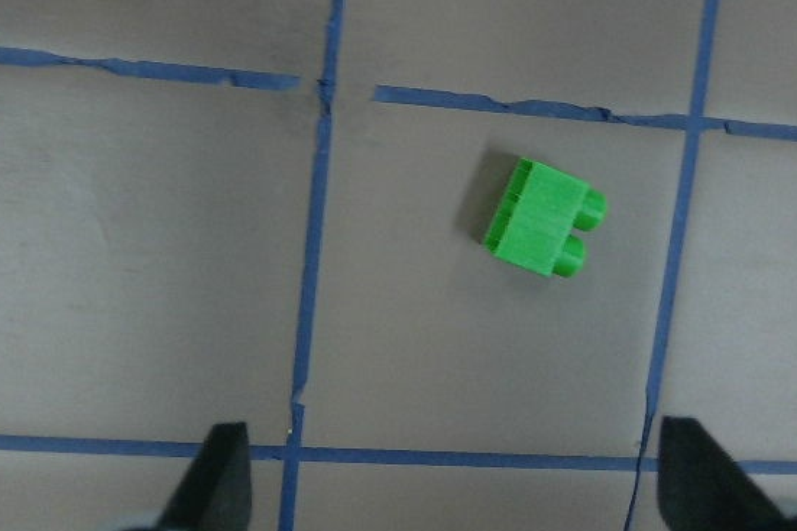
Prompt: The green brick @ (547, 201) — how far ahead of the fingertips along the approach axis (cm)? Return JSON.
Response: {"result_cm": 24.5}

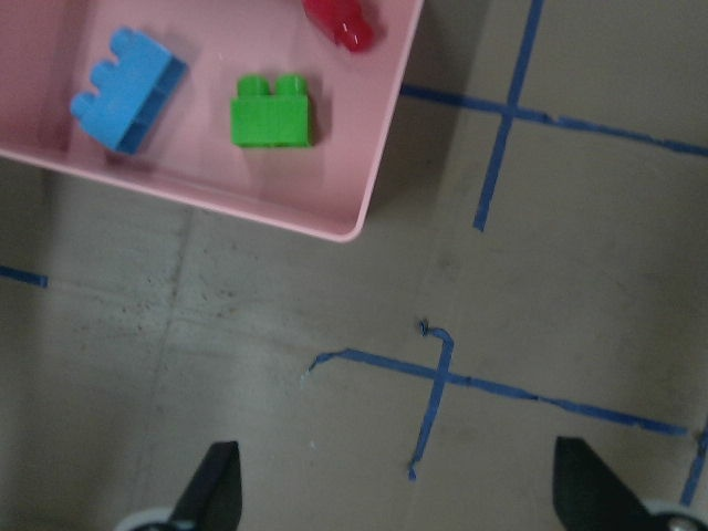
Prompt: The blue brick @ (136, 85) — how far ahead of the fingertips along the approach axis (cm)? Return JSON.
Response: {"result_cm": 27.7}

